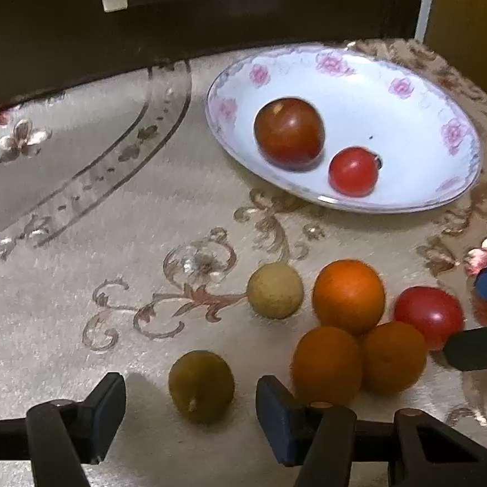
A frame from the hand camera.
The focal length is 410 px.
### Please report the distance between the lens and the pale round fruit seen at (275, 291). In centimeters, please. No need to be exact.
Somewhere near 18 cm.

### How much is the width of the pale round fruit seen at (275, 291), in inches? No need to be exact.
Around 1 in, I'd say.

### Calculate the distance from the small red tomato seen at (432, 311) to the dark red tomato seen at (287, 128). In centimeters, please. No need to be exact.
About 12 cm.

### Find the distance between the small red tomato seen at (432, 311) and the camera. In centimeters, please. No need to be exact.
Roughly 16 cm from the viewpoint.

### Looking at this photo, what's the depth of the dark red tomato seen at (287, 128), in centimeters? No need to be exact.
Roughly 21 cm.

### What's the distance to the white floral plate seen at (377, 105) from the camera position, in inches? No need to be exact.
Roughly 10 in from the viewpoint.

